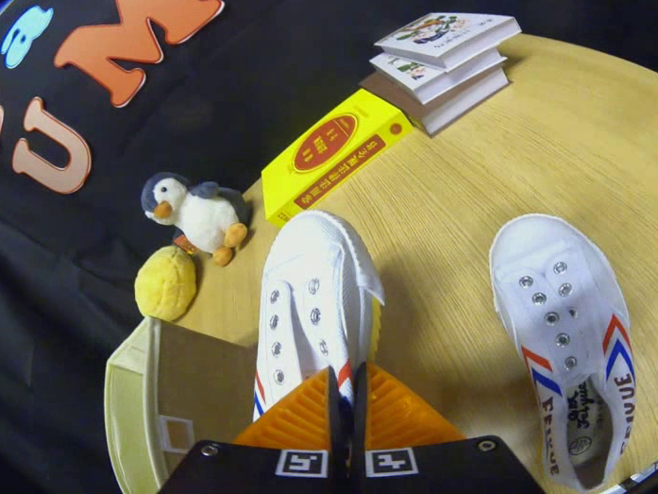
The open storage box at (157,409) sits 175 millimeters from the camera.
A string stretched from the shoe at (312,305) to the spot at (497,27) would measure 432 millimeters.
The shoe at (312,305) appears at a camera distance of 156 millimeters.
